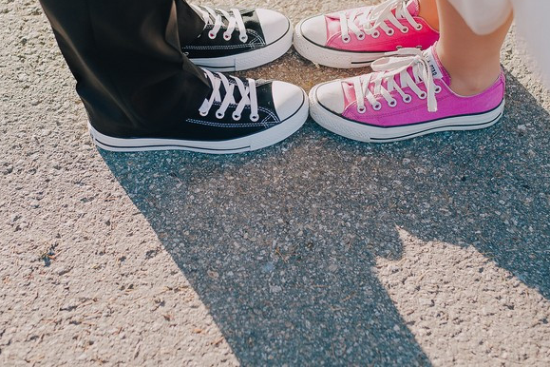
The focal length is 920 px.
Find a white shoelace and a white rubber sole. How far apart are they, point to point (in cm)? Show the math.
White shoelace: pixel (390, 77), depth ≈ 122.6 cm
White rubber sole: pixel (207, 145), depth ≈ 121.1 cm
Difference across the image ≈ 25.9 cm
Depth difference = 122.6 − 121.1 = 1.5 cm
Total distance = √(difference across the image² + depth difference²) = √(25.9² + 1.5²) = 25.9 cm
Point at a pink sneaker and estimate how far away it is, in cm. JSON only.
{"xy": [402, 102], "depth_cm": 121.3}
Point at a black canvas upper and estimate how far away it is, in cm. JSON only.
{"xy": [227, 45], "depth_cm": 128.6}
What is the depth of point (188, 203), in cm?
118.1
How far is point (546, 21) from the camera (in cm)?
98.4
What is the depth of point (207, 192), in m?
1.191
